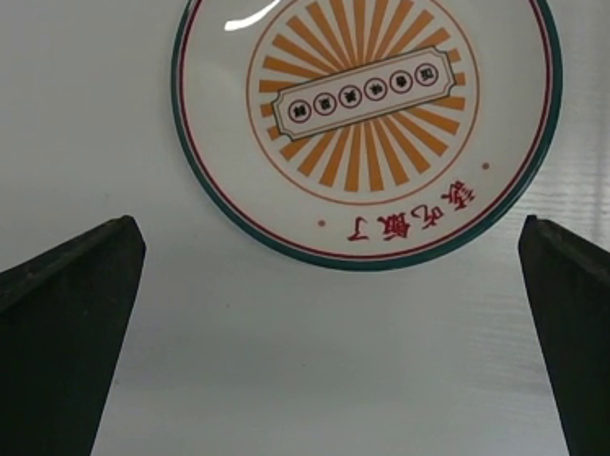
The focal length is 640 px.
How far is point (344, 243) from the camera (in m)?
0.326
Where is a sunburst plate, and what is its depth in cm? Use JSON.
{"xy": [364, 78], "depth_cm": 34.5}
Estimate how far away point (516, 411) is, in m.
0.323
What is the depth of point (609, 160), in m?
0.335
